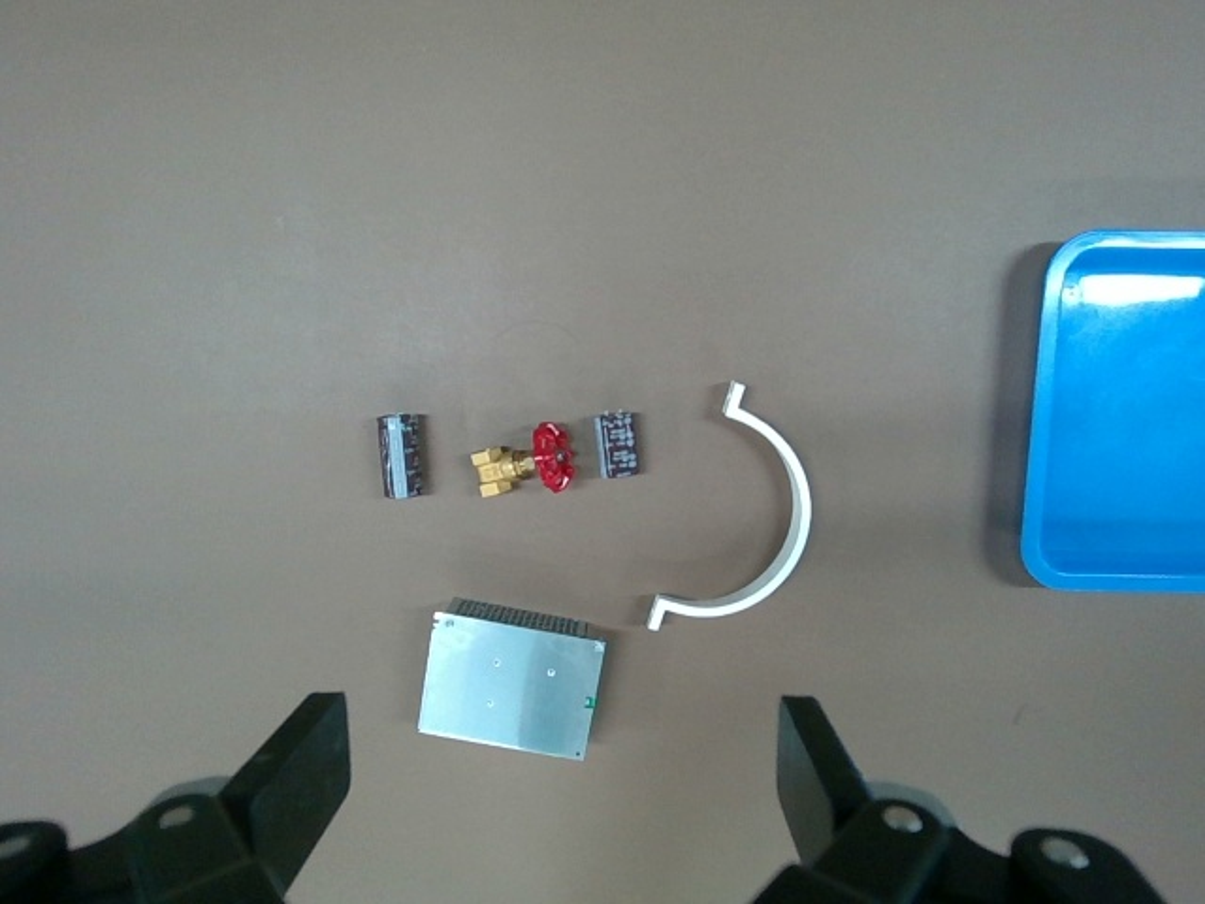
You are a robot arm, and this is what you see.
Planning a pinch grasp on the metal box located at (513,673): how wide is it? 129 mm
Estimate the real-world distance between the white curved bracket located at (746,597) and the blue tray located at (1115,484). 302 mm
